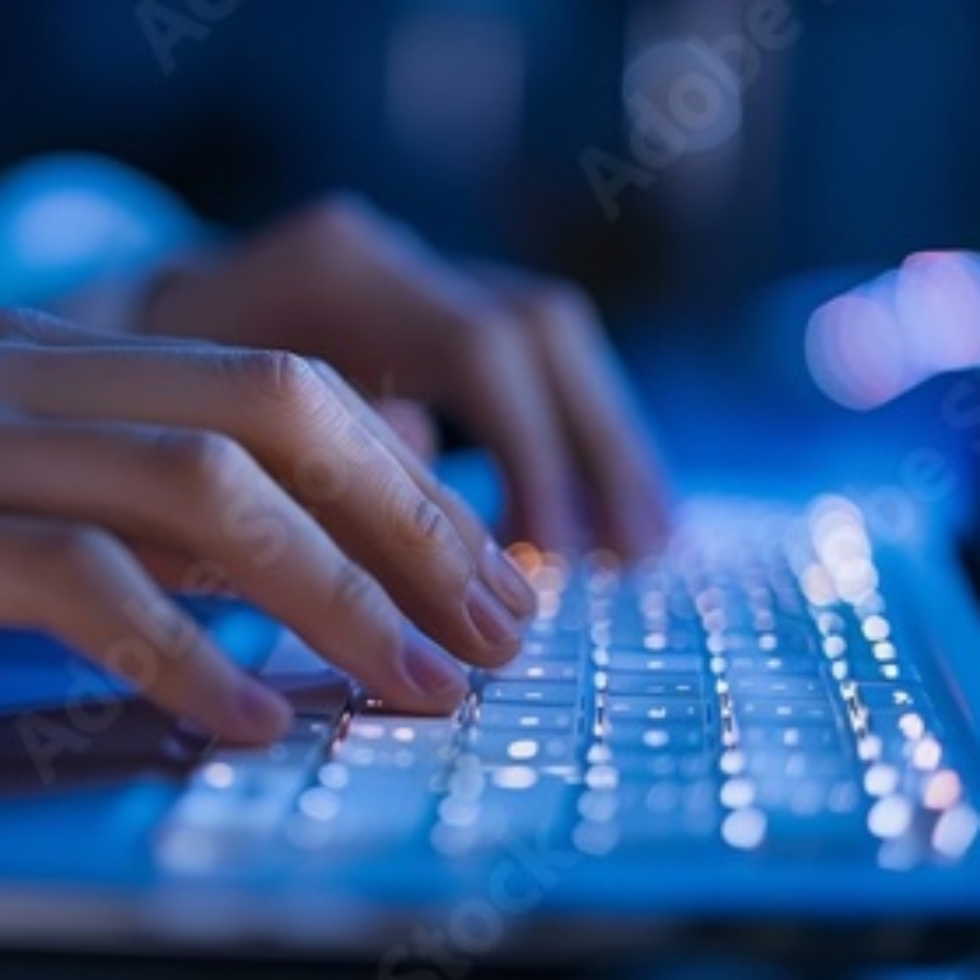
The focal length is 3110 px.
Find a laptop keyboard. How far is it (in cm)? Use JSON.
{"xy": [635, 722], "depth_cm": 55.2}
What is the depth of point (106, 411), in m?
0.562
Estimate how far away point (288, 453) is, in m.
0.561
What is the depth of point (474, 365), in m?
0.816
